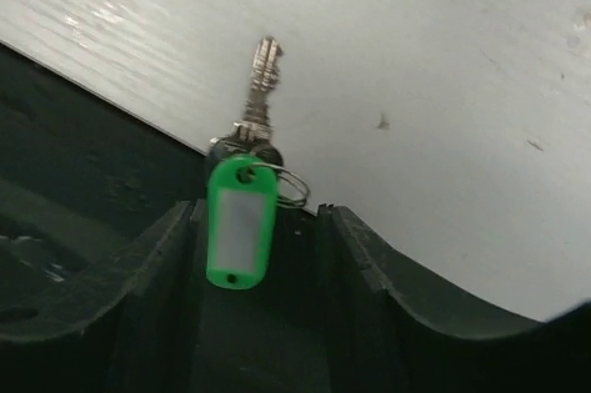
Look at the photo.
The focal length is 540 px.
the green key lateral displacement - 0.6cm to the left.
axial distance tip to the green key - 2.1cm.
